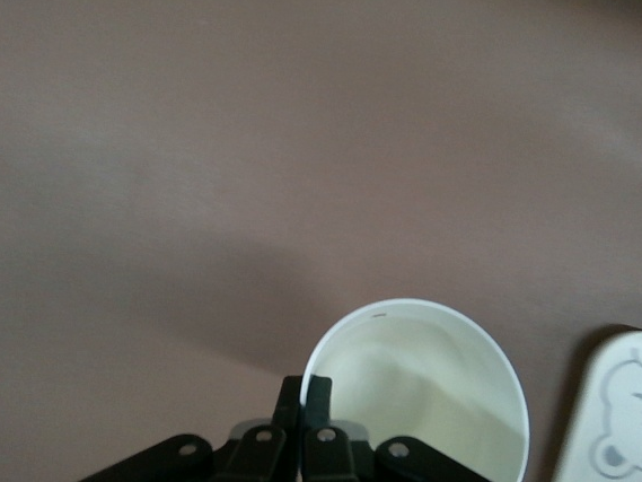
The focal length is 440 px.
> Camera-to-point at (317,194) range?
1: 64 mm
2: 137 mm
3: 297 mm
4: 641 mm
3
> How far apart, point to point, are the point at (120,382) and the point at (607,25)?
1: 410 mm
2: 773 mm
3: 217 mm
1
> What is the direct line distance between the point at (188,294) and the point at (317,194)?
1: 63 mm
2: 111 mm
2
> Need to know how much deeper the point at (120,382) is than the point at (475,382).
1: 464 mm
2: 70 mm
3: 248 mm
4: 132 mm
4
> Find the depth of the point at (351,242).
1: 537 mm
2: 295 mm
2
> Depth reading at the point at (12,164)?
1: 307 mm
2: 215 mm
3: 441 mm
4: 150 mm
1
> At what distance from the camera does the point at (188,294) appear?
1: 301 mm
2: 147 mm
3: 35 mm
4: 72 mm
1
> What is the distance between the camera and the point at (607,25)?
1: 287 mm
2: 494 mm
1
